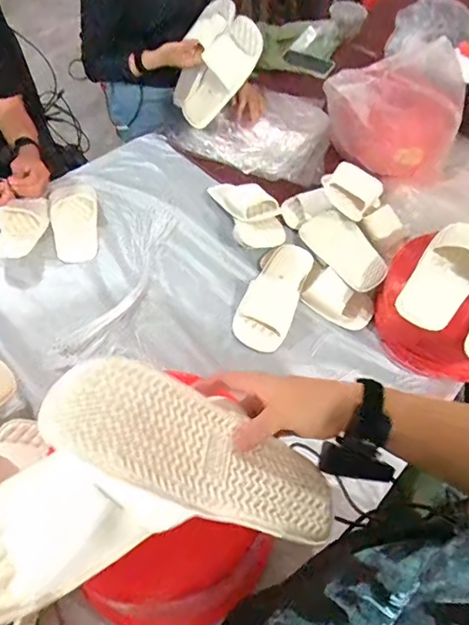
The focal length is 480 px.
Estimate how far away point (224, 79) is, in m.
1.210
